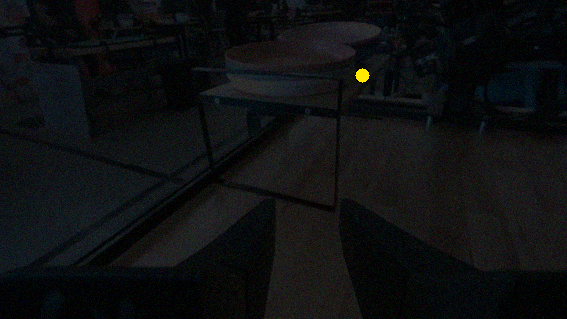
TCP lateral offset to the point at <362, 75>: Right: 112 mm.
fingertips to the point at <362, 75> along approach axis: 382 mm.
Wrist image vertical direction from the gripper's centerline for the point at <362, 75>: Up.
